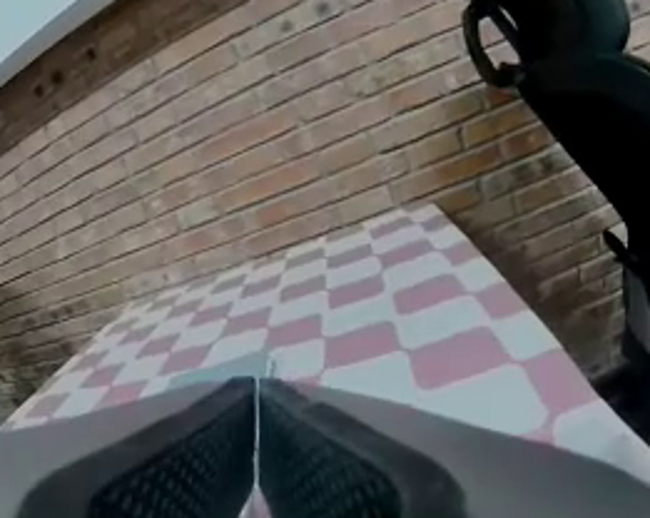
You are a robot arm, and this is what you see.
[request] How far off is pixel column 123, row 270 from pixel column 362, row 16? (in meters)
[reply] I'd say 0.838 meters.
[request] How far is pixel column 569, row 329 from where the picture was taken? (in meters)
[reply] Estimated at 0.902 meters.
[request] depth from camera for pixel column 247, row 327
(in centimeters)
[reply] Somewhere near 57.9 centimeters.
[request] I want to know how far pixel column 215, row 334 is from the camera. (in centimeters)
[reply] 58.9 centimeters, roughly.
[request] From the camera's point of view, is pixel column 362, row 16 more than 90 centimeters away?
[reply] no
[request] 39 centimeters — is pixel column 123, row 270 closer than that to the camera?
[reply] no
